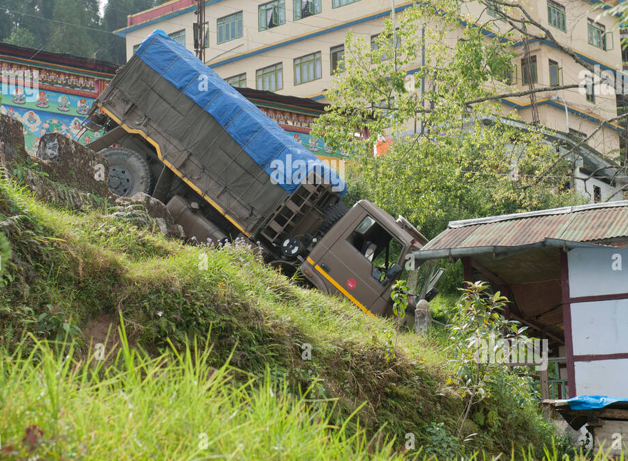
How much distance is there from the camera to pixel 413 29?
60.8ft

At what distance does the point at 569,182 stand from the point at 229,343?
21840mm

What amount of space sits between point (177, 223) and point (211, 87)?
2.71m

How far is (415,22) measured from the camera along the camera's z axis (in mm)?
31365

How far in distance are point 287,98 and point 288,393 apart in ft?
65.0

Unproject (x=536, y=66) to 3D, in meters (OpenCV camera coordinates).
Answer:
(9.51, -7.01, 33.53)

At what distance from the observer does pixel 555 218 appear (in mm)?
13919

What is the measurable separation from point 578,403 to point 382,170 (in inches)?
419

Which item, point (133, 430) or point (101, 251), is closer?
point (133, 430)

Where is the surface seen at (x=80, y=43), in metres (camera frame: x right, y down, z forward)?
(-13.42, -10.76, 44.98)

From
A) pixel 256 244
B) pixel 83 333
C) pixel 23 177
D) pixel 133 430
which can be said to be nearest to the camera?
pixel 133 430

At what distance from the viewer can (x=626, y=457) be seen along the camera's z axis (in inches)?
267

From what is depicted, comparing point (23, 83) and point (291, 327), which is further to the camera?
point (23, 83)

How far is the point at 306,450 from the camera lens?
4088 millimetres

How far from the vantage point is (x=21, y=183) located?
957cm

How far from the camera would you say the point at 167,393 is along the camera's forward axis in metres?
4.24

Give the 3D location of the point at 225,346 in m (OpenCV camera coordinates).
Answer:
(-0.83, 1.09, 7.44)

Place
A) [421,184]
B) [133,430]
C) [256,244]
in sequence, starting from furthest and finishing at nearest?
1. [421,184]
2. [256,244]
3. [133,430]

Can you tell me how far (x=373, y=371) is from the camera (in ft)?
26.8

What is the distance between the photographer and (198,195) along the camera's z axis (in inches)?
605

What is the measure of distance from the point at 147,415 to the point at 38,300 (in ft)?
11.4

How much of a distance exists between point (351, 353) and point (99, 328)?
2.60m

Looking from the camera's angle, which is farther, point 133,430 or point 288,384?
point 288,384
